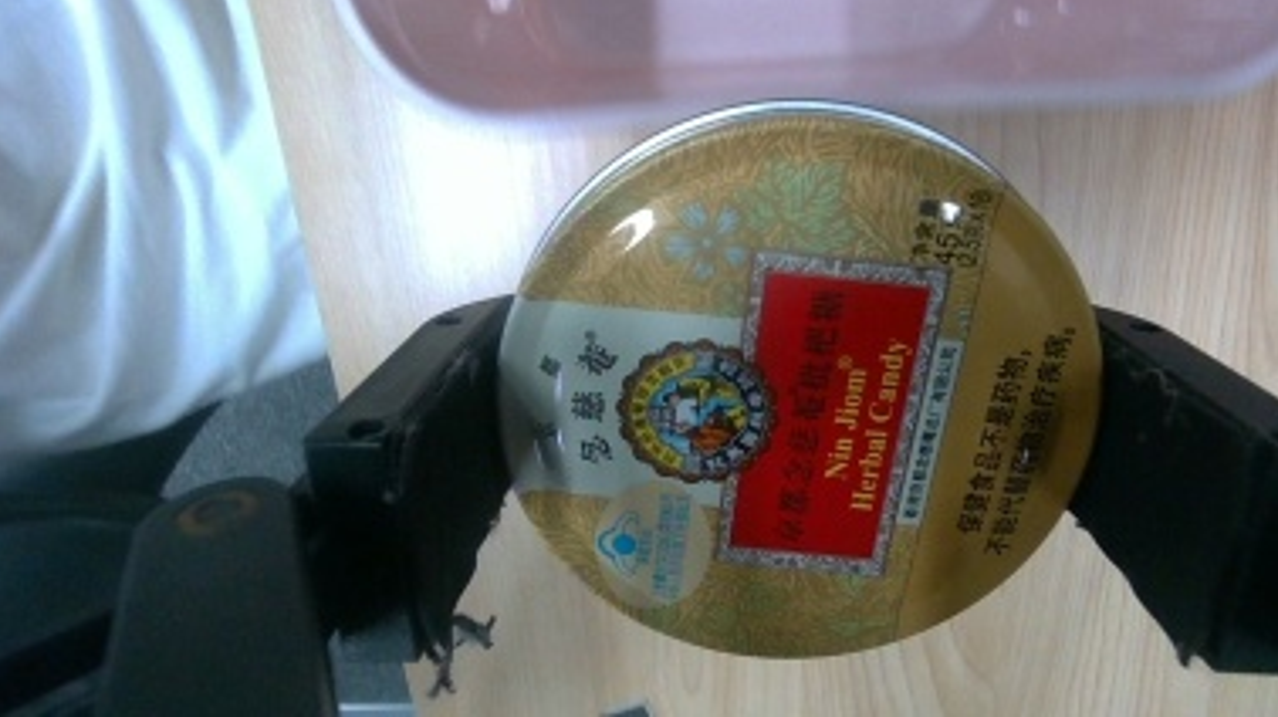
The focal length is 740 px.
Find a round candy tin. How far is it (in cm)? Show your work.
Position in the image: (802, 339)
Edges: (502, 378), (1097, 378)
Size in pixels = 1097 - 502 = 595 px
Actual size: about 6.6 cm
Depth = focal length * actual size / size in pixels = 740 * 6.6 / 595 = 8.2 cm
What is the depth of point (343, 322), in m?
0.261
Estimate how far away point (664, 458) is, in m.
0.084
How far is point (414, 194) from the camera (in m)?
0.246
